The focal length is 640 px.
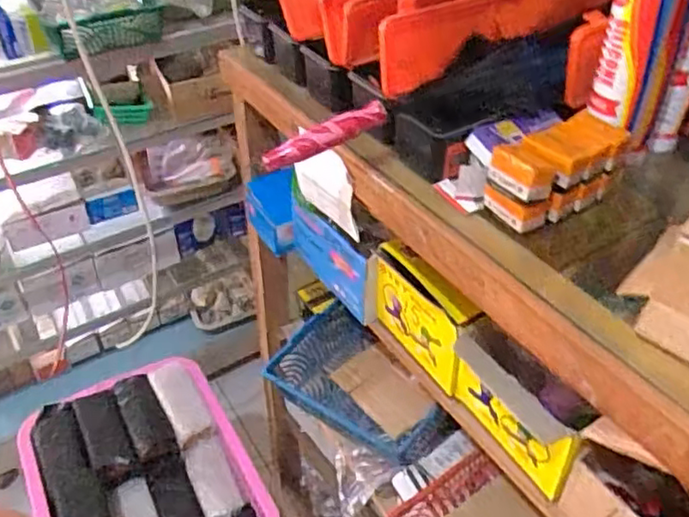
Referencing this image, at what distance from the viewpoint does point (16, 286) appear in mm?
1403

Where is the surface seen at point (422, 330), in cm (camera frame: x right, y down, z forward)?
(9.0, 8.1, 74.2)

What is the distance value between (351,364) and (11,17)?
874 mm

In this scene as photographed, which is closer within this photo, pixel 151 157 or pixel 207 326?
pixel 151 157

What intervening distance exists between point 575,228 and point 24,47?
990mm

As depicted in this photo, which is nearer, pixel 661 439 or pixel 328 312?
pixel 661 439

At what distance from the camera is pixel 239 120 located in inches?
55.90

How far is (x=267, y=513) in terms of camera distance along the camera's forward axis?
1031mm

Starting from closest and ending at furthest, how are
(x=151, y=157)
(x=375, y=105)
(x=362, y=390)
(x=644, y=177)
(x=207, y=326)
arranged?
(x=375, y=105) < (x=644, y=177) < (x=362, y=390) < (x=151, y=157) < (x=207, y=326)

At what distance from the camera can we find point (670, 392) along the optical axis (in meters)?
0.441

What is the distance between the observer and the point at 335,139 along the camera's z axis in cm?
56.9

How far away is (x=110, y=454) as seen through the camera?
1044mm

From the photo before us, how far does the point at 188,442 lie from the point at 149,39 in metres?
0.733

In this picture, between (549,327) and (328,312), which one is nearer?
(549,327)

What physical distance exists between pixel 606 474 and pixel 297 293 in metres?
0.647

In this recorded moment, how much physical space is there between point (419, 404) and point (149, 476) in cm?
45.4

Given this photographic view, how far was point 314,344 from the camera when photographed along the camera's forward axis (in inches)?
44.02

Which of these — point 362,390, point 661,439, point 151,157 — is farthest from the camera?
point 151,157

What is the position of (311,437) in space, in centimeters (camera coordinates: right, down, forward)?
(-6.8, 36.1, 132.3)

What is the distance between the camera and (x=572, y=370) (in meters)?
0.495

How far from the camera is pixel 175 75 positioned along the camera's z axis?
4.439ft

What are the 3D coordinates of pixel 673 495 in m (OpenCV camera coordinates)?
(0.314, 0.224, 0.630)

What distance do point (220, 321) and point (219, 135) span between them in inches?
21.57
